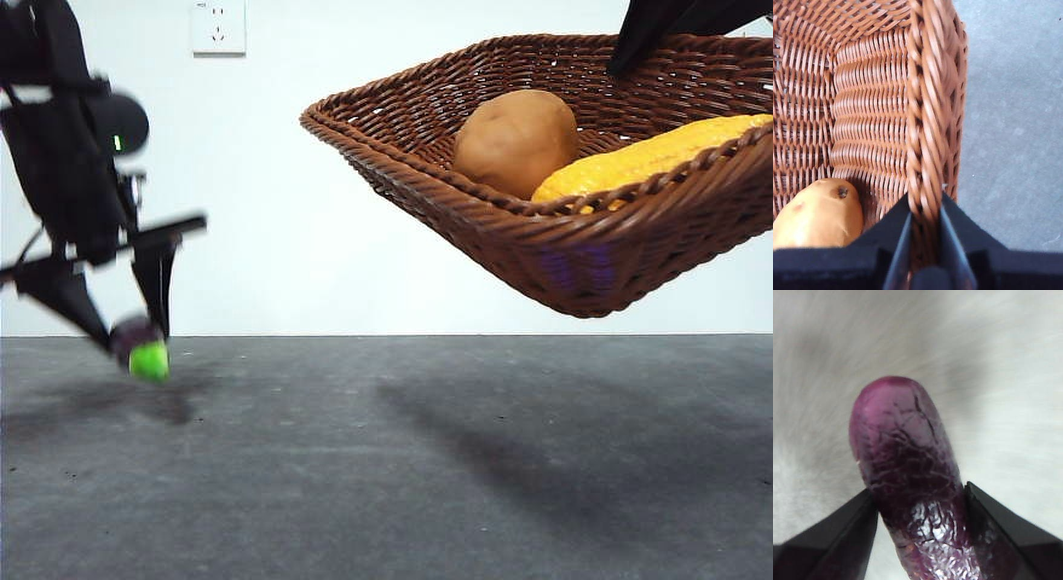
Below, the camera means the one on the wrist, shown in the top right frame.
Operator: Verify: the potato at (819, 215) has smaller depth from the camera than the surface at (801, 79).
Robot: yes
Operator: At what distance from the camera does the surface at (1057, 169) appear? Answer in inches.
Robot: Somewhere near 12.8 inches.
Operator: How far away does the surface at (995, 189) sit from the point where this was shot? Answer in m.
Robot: Depth: 0.340 metres.
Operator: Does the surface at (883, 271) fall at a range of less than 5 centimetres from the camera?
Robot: no
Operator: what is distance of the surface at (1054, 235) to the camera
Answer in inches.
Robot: About 12.1 inches.
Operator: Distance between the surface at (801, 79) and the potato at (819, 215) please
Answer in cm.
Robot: That's roughly 12.7 centimetres.
